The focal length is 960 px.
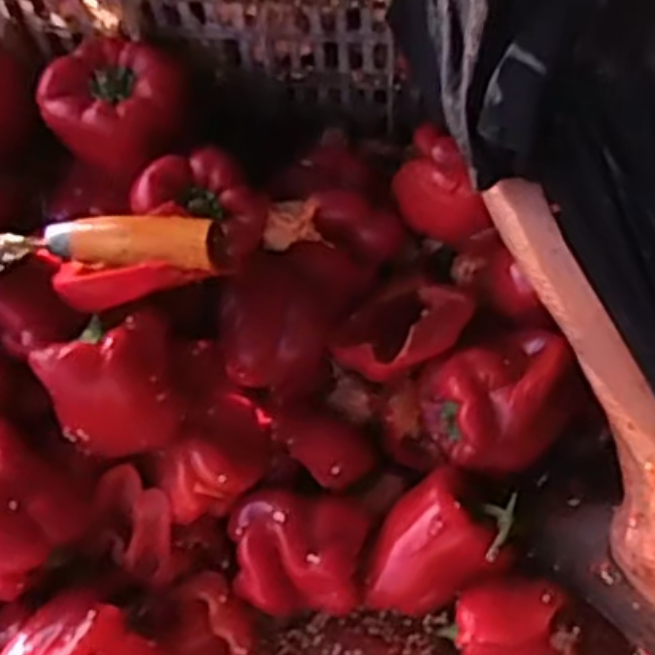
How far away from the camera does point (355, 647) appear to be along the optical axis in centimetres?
62.5

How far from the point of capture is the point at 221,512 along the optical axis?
1.998ft

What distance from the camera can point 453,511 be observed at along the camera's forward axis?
22.72 inches

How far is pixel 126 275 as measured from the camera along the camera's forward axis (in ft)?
1.855

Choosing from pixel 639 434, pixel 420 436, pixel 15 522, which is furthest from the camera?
pixel 420 436

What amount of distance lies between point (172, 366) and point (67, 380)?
100 millimetres

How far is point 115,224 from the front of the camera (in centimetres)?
58.1

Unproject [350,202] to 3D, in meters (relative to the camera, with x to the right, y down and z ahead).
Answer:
(0.017, -0.083, 0.652)

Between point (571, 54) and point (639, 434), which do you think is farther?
point (639, 434)

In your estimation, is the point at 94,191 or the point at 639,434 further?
the point at 94,191

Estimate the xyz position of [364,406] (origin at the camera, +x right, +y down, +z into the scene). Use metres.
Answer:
(0.026, 0.054, 0.645)

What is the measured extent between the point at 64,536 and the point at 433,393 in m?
0.247

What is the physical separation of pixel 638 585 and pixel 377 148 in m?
0.364

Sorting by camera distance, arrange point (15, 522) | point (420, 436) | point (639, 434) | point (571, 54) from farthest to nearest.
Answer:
1. point (420, 436)
2. point (15, 522)
3. point (639, 434)
4. point (571, 54)

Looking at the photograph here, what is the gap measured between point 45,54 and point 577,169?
39.1 cm

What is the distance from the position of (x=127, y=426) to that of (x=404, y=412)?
0.594 ft

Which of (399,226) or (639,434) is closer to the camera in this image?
(639,434)

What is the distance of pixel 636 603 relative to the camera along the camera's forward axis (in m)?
0.543

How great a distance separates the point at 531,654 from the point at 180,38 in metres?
0.455

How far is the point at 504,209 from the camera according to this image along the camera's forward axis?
494 mm

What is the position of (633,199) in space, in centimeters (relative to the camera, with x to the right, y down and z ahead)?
(13.8, -5.8, 42.1)

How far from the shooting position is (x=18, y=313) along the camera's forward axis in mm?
597

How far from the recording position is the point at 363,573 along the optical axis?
58.8 cm
